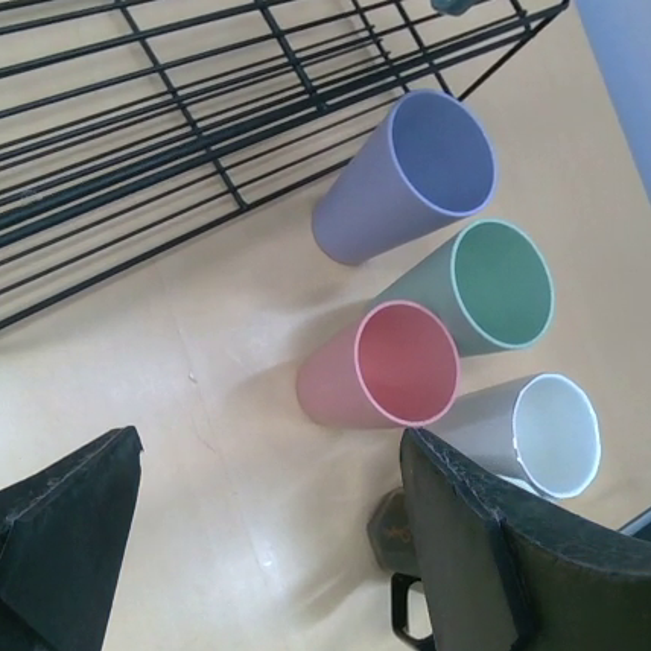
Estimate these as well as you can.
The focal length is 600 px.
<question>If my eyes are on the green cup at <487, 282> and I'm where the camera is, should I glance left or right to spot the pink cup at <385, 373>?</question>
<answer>left</answer>
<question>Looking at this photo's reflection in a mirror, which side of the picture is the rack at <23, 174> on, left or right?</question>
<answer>right</answer>
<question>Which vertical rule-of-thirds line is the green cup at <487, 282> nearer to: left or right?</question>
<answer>right</answer>
